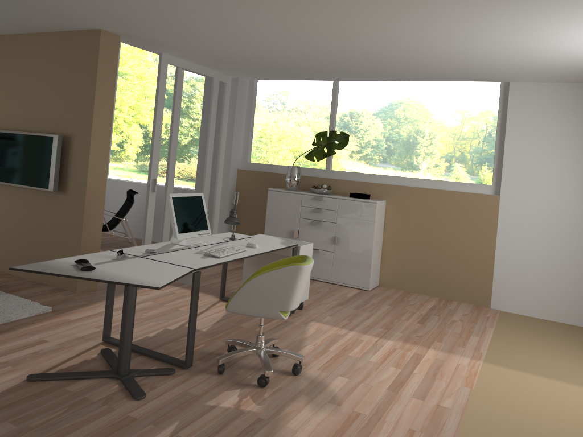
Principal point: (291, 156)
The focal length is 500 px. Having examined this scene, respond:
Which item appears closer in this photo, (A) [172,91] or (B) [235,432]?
(B) [235,432]

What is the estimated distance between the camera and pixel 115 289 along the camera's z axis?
5173mm

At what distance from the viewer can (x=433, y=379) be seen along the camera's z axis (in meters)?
3.62

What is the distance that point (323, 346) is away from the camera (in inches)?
161

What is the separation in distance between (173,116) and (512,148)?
405 centimetres

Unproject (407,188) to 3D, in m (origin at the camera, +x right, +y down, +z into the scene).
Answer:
(1.46, 0.40, 6.27)

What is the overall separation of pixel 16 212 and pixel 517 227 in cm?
556

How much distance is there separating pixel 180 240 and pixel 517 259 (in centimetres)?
379

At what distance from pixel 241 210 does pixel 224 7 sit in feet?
13.1

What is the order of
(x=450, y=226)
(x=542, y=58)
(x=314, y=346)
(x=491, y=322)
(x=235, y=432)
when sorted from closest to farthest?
(x=235, y=432)
(x=314, y=346)
(x=542, y=58)
(x=491, y=322)
(x=450, y=226)

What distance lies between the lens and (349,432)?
2.80 metres

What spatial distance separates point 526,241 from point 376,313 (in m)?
1.96

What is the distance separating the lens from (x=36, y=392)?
2.93 metres

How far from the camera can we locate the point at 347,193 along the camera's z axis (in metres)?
6.63

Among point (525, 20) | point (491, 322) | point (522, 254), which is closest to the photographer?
point (525, 20)

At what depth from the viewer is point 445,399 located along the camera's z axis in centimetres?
332

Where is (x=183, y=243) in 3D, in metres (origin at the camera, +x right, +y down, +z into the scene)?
(-0.92, 0.74, 4.27)

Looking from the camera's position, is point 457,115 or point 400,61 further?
point 457,115

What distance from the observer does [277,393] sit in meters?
3.19

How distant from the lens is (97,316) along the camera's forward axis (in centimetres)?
433

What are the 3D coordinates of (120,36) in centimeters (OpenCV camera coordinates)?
(-179, -126, 525)

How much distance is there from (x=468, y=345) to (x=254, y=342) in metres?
1.91
